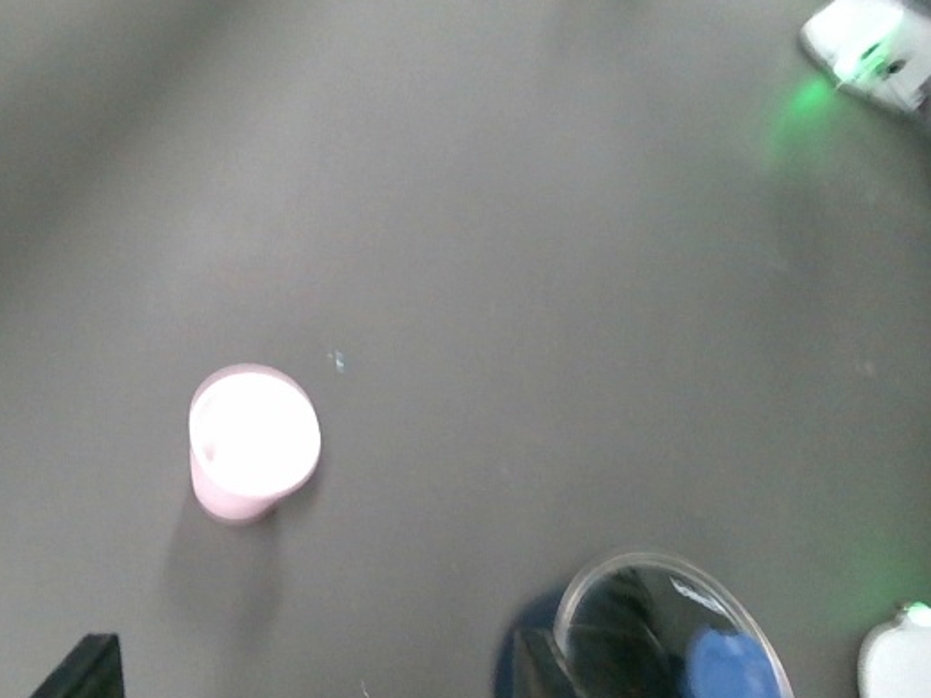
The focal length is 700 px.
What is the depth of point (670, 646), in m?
0.42
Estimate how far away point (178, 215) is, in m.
0.55
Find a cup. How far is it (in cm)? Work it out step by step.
Position in the image: (255, 426)
Opposite edges: (189, 445), (320, 439)
Apparent size = sqrt((320 - 189)^2 + (445 - 439)^2) = 131 px
True size: about 7.5 cm
Depth = focal length * true size / apparent size = 700 * 7.5 / 131 = 40.1 cm
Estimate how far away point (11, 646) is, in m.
0.38
